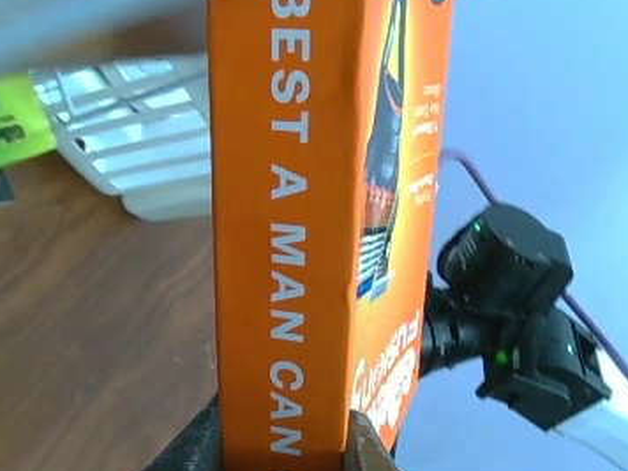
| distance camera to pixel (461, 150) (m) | 0.821 |
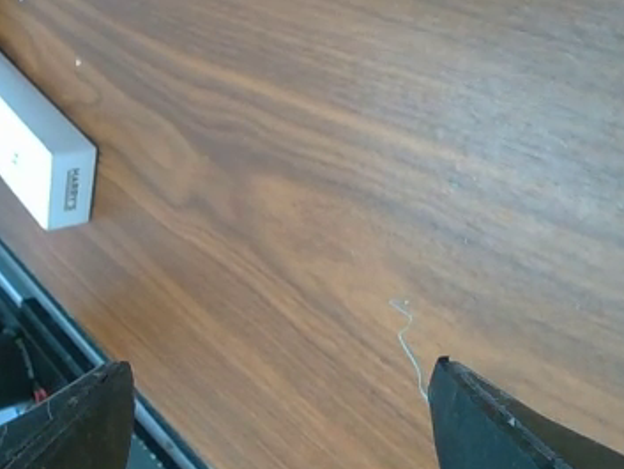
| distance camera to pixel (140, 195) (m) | 0.418 |
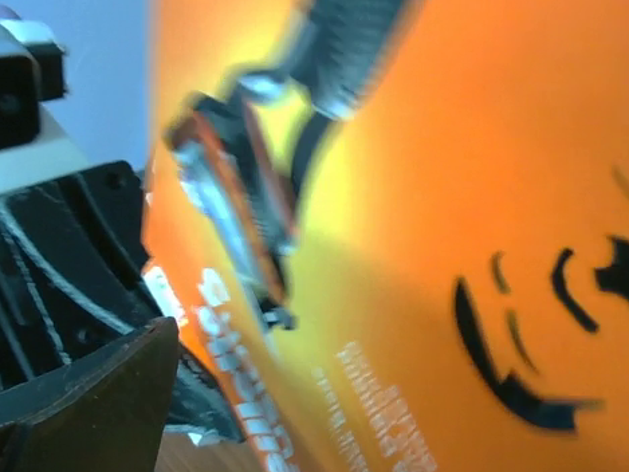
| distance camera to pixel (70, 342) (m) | 0.197 |
